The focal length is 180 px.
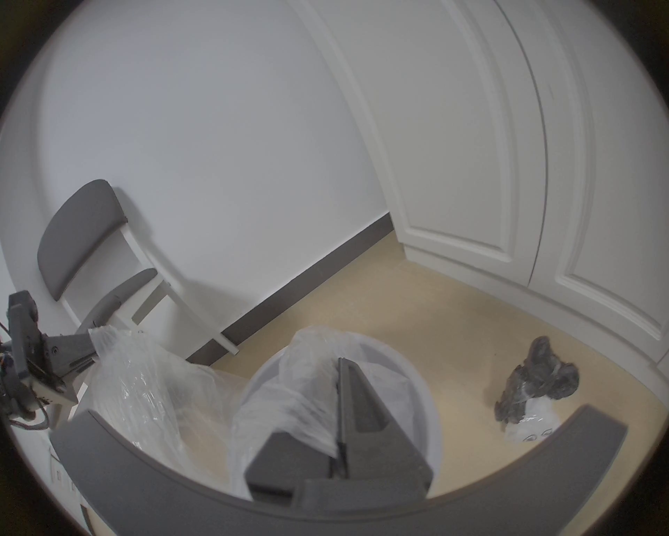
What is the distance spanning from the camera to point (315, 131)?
534 mm

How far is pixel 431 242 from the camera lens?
456 millimetres

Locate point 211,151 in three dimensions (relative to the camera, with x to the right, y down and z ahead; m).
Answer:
(-0.368, -0.349, 0.414)

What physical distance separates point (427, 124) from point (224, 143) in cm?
54.4

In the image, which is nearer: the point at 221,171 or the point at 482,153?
the point at 482,153

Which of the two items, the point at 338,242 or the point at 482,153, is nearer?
the point at 482,153

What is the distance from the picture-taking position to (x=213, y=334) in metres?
0.55

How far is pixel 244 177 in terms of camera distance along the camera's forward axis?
489 millimetres

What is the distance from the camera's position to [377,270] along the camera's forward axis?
0.67m

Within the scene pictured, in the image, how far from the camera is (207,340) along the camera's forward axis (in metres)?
0.58

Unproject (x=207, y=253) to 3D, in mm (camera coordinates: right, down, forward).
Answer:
(-413, -48, 512)

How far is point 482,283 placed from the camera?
1.257ft

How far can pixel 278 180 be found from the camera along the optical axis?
21.38 inches

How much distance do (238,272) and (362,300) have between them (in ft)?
1.43

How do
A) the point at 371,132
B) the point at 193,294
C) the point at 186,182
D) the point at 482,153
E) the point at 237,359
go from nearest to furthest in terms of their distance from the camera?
1. the point at 482,153
2. the point at 371,132
3. the point at 186,182
4. the point at 193,294
5. the point at 237,359

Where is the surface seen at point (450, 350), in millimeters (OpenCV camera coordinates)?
(256, 182, 336)

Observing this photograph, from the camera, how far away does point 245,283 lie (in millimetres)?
605

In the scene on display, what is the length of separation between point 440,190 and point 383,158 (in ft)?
0.55

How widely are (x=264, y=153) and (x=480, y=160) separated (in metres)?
0.57

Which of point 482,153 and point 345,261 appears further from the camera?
point 345,261

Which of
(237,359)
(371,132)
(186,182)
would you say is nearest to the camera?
(371,132)

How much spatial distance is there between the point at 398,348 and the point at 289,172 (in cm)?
61.6

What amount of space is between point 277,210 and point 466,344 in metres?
0.66
